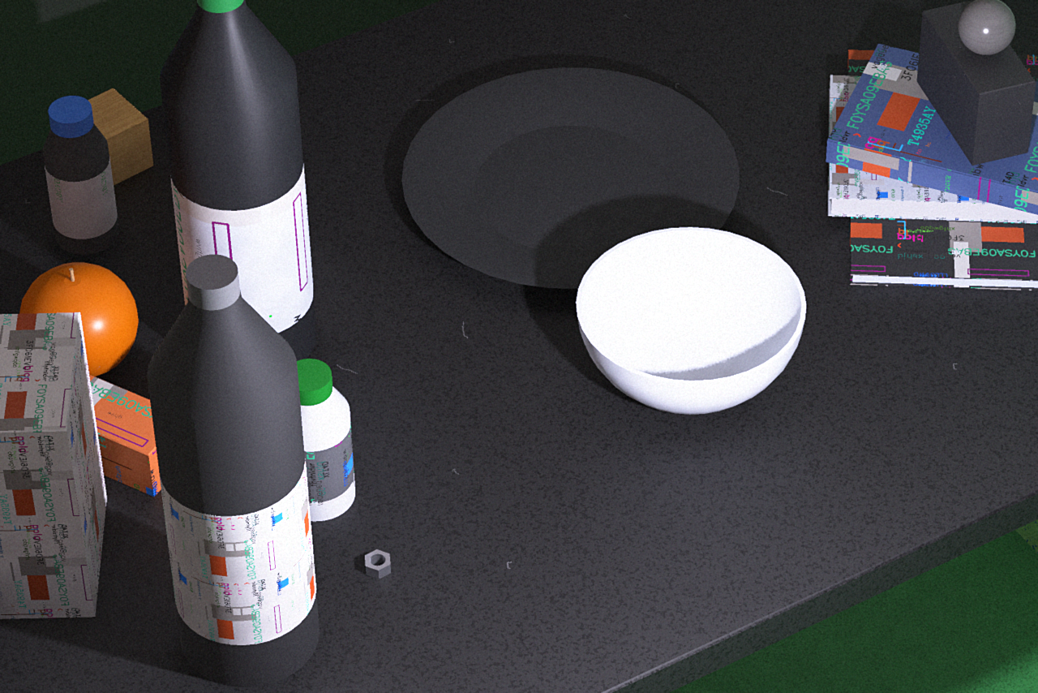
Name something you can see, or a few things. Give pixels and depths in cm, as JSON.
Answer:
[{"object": "ball", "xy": [987, 26], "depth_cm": 233.9}, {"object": "box", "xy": [975, 89], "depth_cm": 234.3}]

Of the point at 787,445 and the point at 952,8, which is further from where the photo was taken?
the point at 952,8

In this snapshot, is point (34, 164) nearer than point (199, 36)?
No

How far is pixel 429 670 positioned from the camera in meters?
2.115

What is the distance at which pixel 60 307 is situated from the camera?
88.98 inches

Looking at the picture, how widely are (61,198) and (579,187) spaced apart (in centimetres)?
37.2

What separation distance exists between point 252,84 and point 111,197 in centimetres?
27.6

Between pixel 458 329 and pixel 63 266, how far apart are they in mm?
275

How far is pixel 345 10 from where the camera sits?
2.945 m

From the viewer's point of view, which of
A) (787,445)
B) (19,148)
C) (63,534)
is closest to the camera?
(63,534)

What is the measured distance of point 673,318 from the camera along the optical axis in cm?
233.0

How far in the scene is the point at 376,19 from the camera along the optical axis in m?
2.971

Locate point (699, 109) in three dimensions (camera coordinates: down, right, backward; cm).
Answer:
(-17.4, 13.3, -248.0)

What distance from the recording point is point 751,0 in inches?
102.38

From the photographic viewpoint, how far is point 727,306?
2.326m

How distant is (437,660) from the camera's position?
2.121 meters

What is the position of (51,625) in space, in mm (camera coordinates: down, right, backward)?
(177, -297, -2147)

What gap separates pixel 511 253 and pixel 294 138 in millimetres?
244
